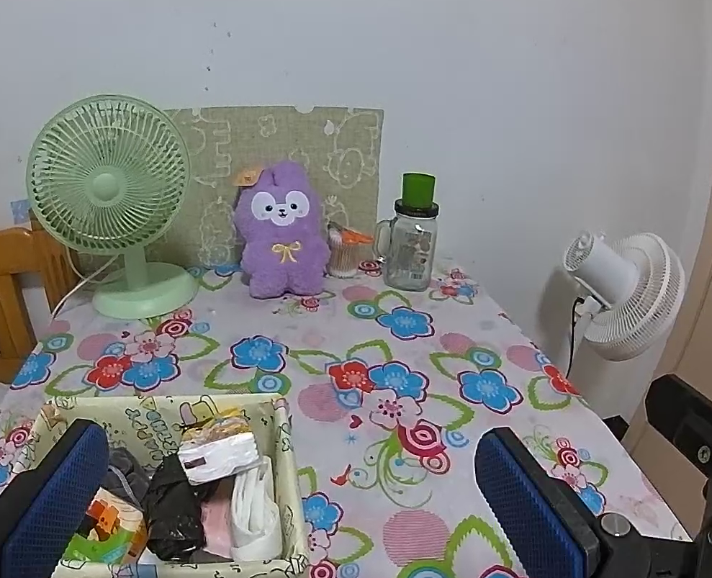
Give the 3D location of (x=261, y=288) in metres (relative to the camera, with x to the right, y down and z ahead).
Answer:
(-0.144, -0.001, 0.669)

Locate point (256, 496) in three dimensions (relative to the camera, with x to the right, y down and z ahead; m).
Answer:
(-0.057, 0.126, 0.243)

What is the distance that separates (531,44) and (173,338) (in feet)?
2.75

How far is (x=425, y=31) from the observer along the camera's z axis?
687 mm

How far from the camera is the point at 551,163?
862mm

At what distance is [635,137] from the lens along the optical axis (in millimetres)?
887

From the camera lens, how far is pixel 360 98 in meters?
0.72

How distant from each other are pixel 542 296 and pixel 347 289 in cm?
54.8

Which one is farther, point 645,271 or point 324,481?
point 645,271

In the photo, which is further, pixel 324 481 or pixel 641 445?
pixel 641 445

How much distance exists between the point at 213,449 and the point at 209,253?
0.57m

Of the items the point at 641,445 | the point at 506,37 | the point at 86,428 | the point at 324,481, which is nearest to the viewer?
the point at 86,428

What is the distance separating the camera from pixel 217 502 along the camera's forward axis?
0.895 ft

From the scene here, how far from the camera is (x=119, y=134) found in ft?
1.48

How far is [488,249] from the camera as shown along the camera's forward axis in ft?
2.99

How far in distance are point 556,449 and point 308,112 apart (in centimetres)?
62.3

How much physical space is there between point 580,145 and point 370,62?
0.51 meters

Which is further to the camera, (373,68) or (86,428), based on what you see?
(373,68)

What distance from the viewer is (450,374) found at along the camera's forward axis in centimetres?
53.3

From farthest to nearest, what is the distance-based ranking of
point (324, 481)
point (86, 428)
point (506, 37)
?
point (506, 37), point (324, 481), point (86, 428)

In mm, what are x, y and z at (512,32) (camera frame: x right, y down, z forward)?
(322, -491, 718)

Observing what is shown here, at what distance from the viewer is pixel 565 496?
0.08 metres

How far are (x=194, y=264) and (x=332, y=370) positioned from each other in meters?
0.39
